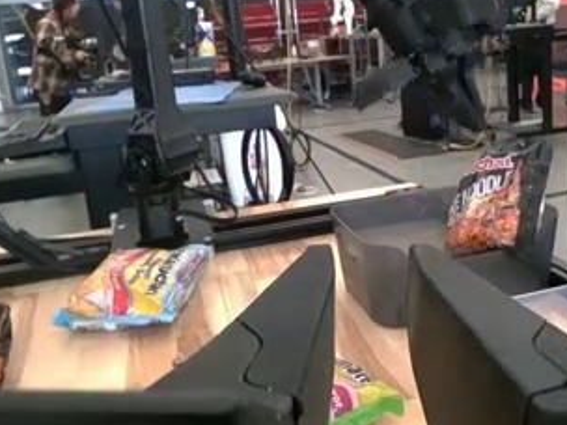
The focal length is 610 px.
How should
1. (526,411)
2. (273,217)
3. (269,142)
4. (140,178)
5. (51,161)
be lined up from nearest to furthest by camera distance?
1. (526,411)
2. (140,178)
3. (273,217)
4. (51,161)
5. (269,142)

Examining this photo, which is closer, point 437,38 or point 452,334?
point 452,334

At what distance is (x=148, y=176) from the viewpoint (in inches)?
29.85

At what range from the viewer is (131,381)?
1.756 ft

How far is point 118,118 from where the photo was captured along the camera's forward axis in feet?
3.78

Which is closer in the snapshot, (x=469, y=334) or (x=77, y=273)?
(x=469, y=334)

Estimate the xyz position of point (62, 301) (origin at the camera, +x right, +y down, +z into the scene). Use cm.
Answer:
(-25.6, 10.2, 72.3)

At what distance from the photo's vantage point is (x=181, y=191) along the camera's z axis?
2.629 feet

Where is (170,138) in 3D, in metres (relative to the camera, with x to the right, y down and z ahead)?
(-0.137, -0.091, 0.742)

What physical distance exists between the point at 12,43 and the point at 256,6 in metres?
2.06

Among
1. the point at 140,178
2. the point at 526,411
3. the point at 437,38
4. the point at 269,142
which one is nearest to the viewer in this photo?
the point at 526,411

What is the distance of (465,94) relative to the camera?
55.2 cm

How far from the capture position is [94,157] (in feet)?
3.86

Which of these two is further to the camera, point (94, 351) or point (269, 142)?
point (269, 142)

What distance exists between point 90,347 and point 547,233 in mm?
466

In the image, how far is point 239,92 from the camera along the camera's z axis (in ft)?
5.09

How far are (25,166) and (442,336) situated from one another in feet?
4.28

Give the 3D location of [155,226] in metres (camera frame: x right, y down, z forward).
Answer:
(-0.161, 0.017, 0.778)

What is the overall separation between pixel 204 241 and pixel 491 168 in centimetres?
39.0

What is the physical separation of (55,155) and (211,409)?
4.370 ft

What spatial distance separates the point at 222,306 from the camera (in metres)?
0.66

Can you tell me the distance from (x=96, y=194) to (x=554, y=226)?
877 mm

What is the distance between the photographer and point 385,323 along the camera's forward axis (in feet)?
1.83
